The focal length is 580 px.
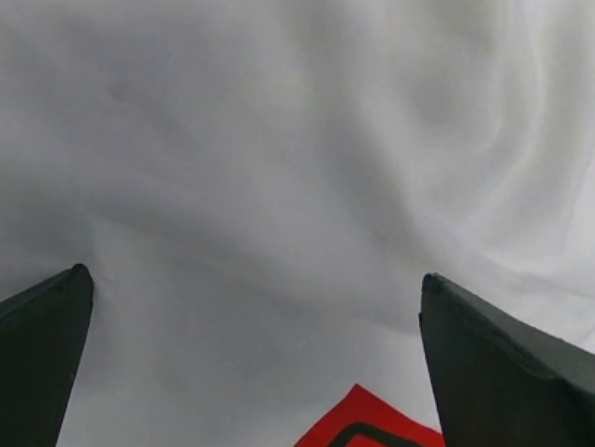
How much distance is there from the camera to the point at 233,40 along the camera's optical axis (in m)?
0.14

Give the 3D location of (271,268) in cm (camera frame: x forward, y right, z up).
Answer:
(16.9, -0.8, -1.3)

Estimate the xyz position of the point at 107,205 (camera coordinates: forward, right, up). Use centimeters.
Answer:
(14.5, -4.9, 0.4)

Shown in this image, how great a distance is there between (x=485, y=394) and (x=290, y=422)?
0.326 feet

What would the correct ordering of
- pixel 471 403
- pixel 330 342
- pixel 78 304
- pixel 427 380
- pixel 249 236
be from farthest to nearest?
1. pixel 427 380
2. pixel 330 342
3. pixel 249 236
4. pixel 78 304
5. pixel 471 403

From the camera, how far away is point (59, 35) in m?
0.13

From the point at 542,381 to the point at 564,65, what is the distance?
137mm

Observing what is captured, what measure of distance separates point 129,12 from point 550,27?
0.411 feet

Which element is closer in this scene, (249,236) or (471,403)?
(471,403)

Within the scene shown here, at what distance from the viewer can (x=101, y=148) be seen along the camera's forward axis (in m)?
0.14

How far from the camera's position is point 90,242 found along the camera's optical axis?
14.6 cm

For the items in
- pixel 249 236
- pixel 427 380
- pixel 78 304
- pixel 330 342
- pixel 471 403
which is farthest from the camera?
pixel 427 380

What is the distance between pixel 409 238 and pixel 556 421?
0.352ft

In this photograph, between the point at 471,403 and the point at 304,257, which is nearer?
the point at 471,403

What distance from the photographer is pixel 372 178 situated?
17.0 cm

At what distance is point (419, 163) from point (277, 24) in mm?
60

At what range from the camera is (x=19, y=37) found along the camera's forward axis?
0.13 m

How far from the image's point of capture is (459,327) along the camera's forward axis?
119mm

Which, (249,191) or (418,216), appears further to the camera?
(418,216)

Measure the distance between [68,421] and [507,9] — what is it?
0.17 m

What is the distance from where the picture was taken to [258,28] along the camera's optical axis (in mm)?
145

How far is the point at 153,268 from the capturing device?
0.509ft

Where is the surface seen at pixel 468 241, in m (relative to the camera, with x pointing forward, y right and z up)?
(0.192, 0.056, -0.006)
